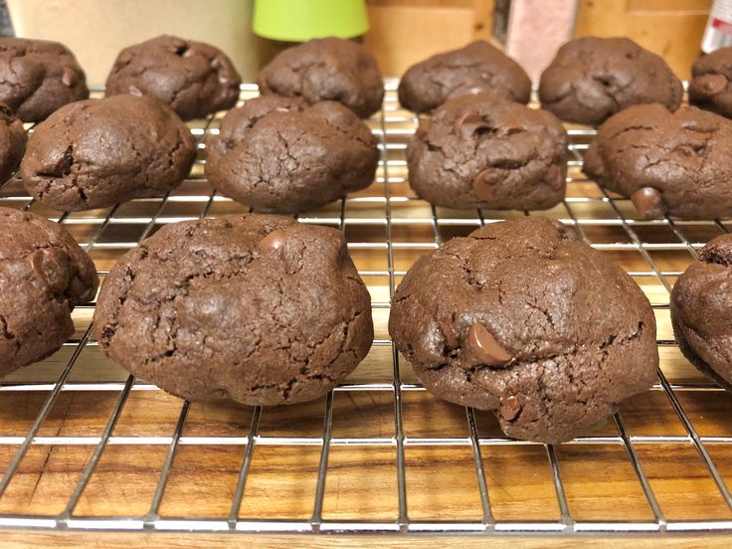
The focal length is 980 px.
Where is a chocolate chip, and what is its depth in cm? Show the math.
Pixel: (485, 346)
Opposite edges: (469, 329), (503, 364)
Size in the image = sqrt((503 - 469)**2 + (364 - 329)**2) = 49 px
True size ~ 1.1 cm
Distance = focal length * true size / size in the image = 980 * 1.1 / 49 = 22.0 cm
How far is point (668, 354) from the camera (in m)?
0.263
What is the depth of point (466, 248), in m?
0.249
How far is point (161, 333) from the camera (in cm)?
22.7
